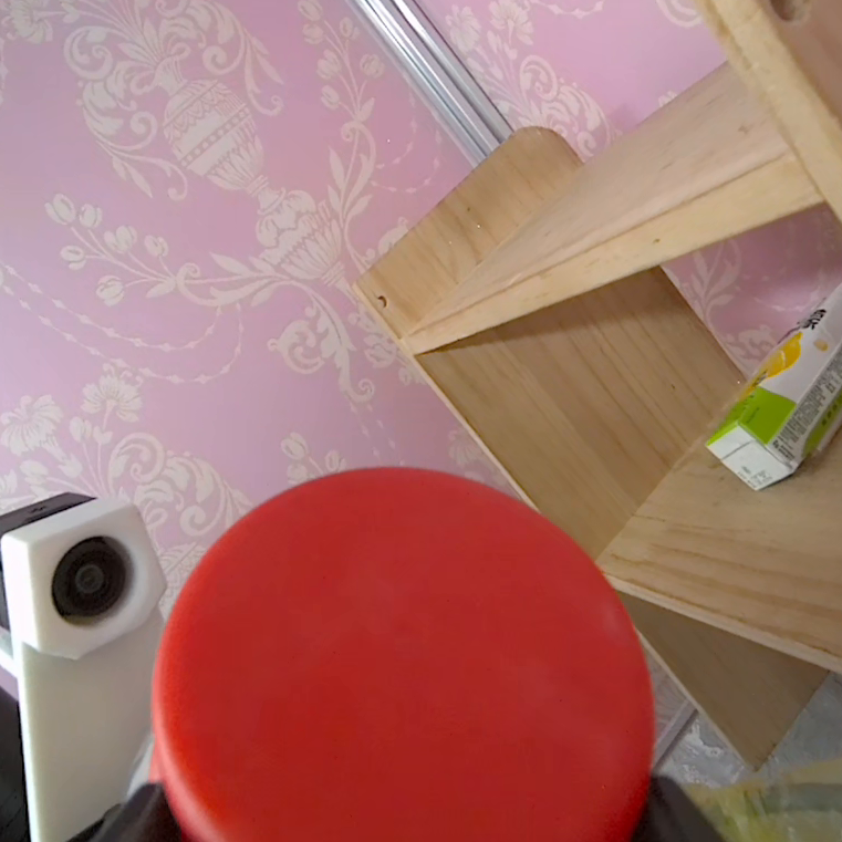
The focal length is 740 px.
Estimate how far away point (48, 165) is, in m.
0.643
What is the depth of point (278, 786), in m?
0.076
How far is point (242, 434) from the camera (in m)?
0.677
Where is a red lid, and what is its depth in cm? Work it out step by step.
Pixel: (401, 702)
Opposite edges: (155, 771), (651, 771)
Size in pixels = 651 - 155 = 496 px
Actual size ≈ 5.3 cm
Depth = focal length * actual size / size in pixels = 740 * 5.3 / 496 = 7.9 cm
